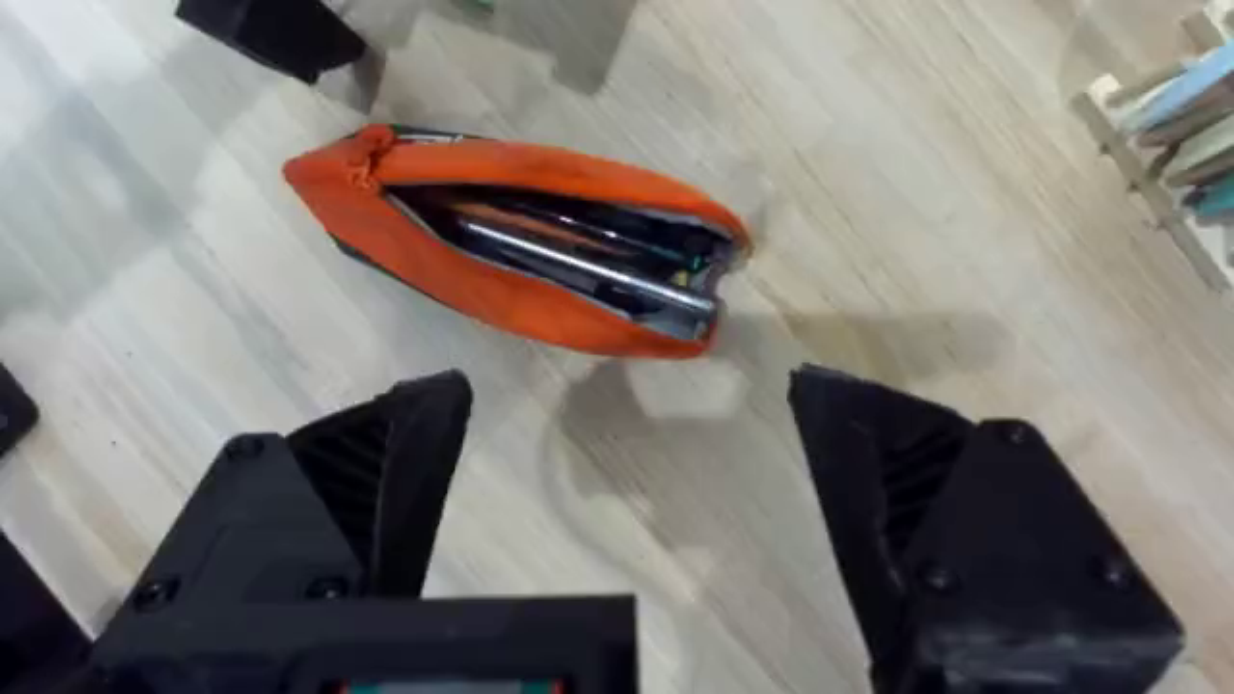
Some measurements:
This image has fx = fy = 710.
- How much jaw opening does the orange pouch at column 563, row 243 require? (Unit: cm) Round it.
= 9
